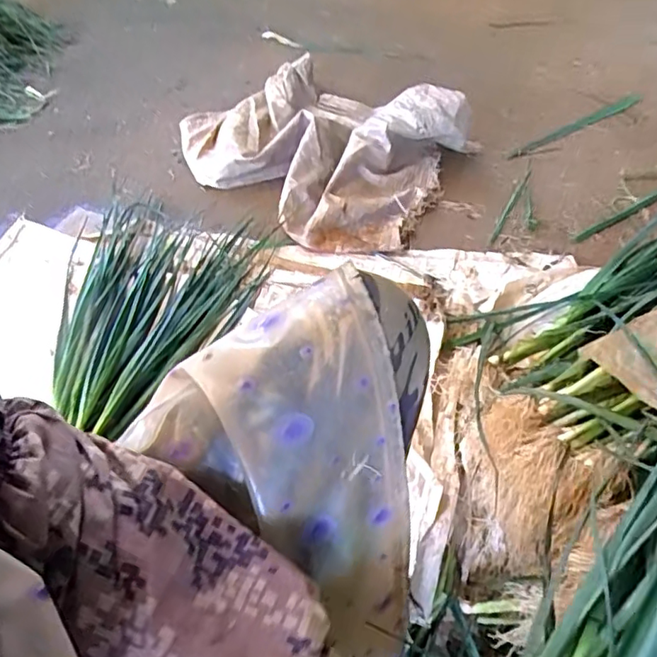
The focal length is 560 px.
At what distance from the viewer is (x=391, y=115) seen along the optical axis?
110.2 cm

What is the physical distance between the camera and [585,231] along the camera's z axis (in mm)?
1025

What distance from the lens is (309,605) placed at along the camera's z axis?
0.341 meters

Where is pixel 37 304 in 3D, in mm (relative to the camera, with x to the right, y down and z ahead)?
(-559, -47, 1066)

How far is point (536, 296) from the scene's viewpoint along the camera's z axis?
36.47 inches

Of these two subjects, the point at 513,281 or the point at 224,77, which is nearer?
the point at 513,281

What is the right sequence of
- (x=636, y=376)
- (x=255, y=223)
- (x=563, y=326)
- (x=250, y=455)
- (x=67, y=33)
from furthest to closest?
1. (x=67, y=33)
2. (x=255, y=223)
3. (x=563, y=326)
4. (x=636, y=376)
5. (x=250, y=455)

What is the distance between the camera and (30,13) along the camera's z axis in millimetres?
1708

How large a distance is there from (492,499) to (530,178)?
0.689 m

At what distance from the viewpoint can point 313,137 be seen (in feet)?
3.776

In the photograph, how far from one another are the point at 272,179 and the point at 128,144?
0.463 m

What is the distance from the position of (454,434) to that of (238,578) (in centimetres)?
48.0

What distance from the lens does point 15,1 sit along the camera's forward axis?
1681mm

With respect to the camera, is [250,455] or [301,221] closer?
[250,455]

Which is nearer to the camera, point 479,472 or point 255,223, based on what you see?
point 479,472

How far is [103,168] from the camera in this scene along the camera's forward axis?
129.7 cm

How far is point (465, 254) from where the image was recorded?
3.343 ft

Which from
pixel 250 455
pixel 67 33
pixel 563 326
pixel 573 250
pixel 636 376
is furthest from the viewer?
pixel 67 33

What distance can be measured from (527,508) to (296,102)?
108.5 cm

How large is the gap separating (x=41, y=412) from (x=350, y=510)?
218 mm

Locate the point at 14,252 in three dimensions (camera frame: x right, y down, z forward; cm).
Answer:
(-60.2, -14.6, 106.6)

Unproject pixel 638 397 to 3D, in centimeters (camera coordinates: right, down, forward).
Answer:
(35.8, 8.0, 64.2)

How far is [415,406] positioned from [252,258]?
70.3cm
